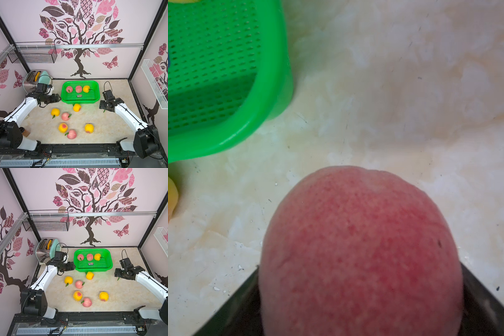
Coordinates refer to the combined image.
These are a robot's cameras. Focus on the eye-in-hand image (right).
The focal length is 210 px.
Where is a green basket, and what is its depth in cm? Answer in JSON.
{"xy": [276, 53], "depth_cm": 13.4}
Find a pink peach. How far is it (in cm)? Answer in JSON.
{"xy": [359, 248], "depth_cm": 6.1}
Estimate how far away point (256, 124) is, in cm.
13.7
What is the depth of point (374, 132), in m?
0.213
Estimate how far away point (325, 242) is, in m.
0.062
